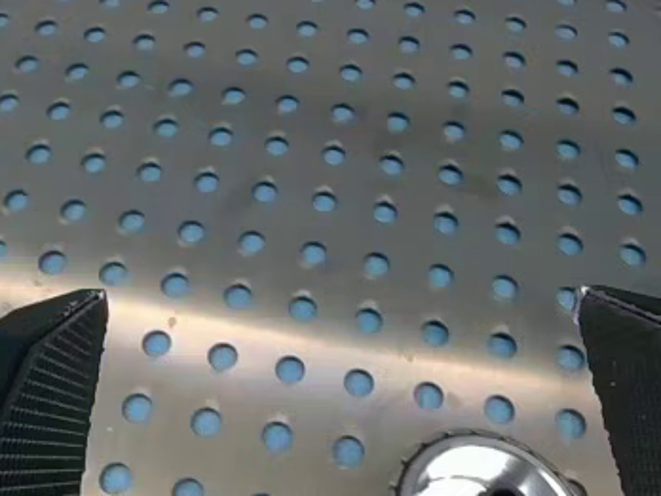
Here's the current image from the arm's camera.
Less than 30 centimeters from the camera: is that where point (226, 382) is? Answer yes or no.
Yes.
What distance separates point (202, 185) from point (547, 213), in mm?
94
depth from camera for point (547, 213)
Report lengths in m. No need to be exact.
0.21
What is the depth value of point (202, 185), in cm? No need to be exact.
20
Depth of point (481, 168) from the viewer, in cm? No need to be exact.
21
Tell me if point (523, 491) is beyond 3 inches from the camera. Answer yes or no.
Yes.
